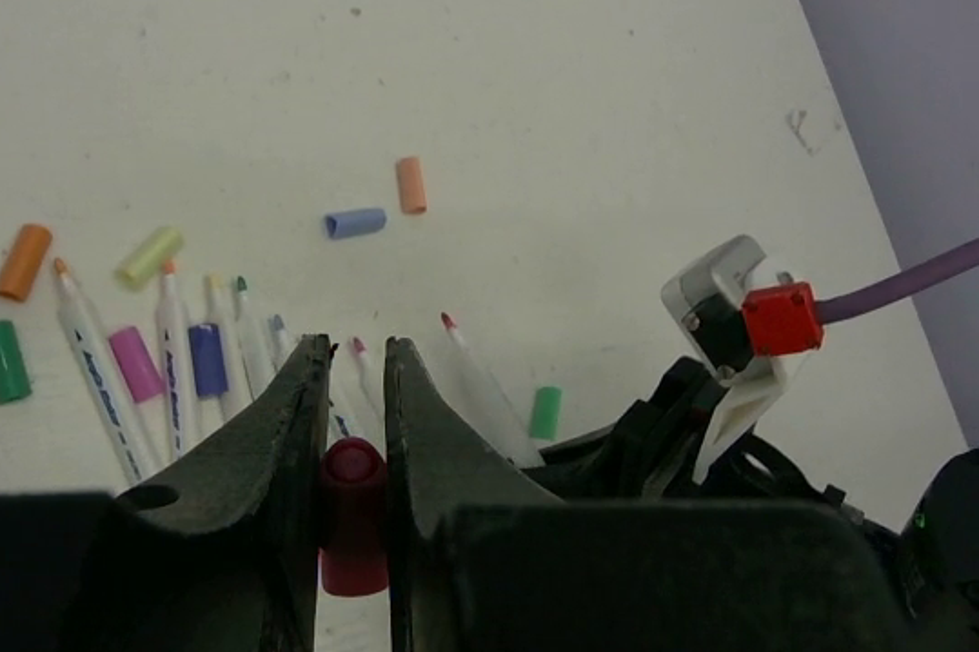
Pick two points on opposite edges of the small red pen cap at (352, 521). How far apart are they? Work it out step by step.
Actual size ≈ 2.7 cm
Opposite edges: (351, 438), (354, 596)
Size in the image = √((354 − 351)² + (596 − 438)²) = 158 px
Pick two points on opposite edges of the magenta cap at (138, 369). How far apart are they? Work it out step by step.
Actual size ≈ 3.0 cm
Opposite edges: (120, 331), (151, 397)
Size in the image = √((151 − 120)² + (397 − 331)²) = 73 px
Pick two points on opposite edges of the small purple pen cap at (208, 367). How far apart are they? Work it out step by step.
Actual size ≈ 3.1 cm
Opposite edges: (202, 324), (213, 395)
Size in the image = √((213 − 202)² + (395 − 324)²) = 72 px
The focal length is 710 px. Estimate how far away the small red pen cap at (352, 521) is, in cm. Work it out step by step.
Depth = focal length × actual size / size in the image = 710 × 2.7 / 158 = 12.1 cm
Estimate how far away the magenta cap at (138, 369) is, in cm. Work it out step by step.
Depth = focal length × actual size / size in the image = 710 × 3.0 / 73 = 29.2 cm
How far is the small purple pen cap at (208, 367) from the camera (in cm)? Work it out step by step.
Depth = focal length × actual size / size in the image = 710 × 3.1 / 72 = 30.6 cm
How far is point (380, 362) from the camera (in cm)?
35.3
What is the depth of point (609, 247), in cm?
46.3
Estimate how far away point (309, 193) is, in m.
0.36
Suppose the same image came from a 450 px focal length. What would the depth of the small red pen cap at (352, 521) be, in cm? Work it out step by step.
Depth = focal length × actual size / size in the image = 450 × 2.7 / 158 = 7.7 cm
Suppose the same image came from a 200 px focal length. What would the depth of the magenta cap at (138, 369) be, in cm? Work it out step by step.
Depth = focal length × actual size / size in the image = 200 × 3.0 / 73 = 8.2 cm
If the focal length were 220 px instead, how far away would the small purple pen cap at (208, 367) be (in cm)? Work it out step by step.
Depth = focal length × actual size / size in the image = 220 × 3.1 / 72 = 9.5 cm
